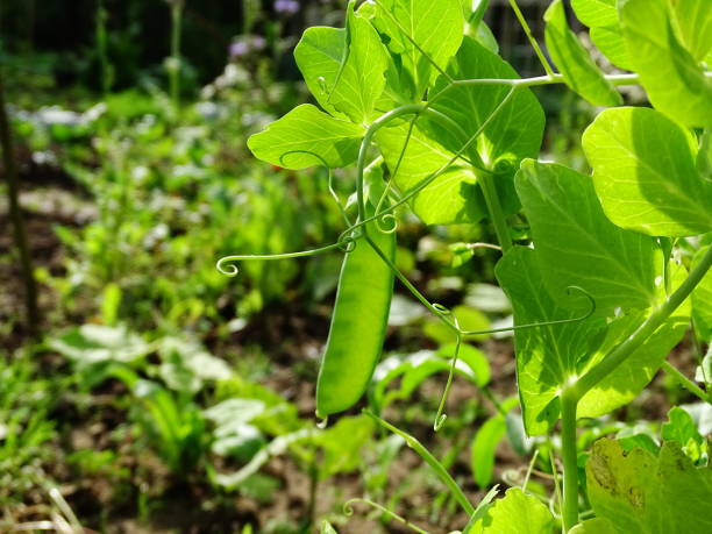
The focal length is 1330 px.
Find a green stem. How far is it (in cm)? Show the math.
Location: (429, 462)
Endpoints: (364, 410), (474, 507)
Apparent span = √((474 - 364)² + (507 - 410)²) = 147 px
Physical span ≈ 5.4 cm
Distance = focal length · physical span / apparent span = 1330 · 5.4 / 147 = 48.9 cm
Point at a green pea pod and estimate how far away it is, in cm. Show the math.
Location: (356, 326)
Endpoints: (335, 412), (379, 233)
Apparent span = √((379 - 335)² + (412 - 233)²) = 184 px
Physical span ≈ 6.9 cm
Distance = focal length · physical span / apparent span = 1330 · 6.9 / 184 = 49.9 cm
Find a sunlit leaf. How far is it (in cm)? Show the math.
Location: (307, 140)
Endpoints: (248, 142), (362, 136)
Apparent span = √((362 - 248)² + (142 - 136)²) = 114 px
Physical span ≈ 3.9 cm
Distance = focal length · physical span / apparent span = 1330 · 3.9 / 114 = 45.5 cm
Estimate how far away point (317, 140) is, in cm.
45.6
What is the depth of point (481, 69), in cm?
45.3
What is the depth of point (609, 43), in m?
0.44
